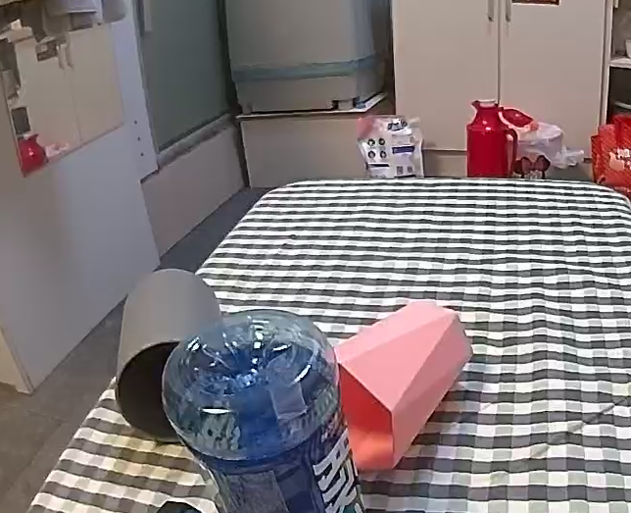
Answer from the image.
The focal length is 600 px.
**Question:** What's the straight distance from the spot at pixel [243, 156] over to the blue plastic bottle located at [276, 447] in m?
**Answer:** 2.117

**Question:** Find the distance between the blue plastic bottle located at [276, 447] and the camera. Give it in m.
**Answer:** 0.212

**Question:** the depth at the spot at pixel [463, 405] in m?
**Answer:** 0.339

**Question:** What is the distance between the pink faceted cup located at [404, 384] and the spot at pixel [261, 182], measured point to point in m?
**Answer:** 2.033

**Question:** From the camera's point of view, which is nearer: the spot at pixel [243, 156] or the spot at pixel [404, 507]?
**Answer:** spot at pixel [404, 507]

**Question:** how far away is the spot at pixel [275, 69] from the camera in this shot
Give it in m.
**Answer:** 2.052

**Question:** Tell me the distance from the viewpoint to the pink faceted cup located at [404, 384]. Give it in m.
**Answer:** 0.289

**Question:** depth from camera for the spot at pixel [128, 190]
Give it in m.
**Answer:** 1.664

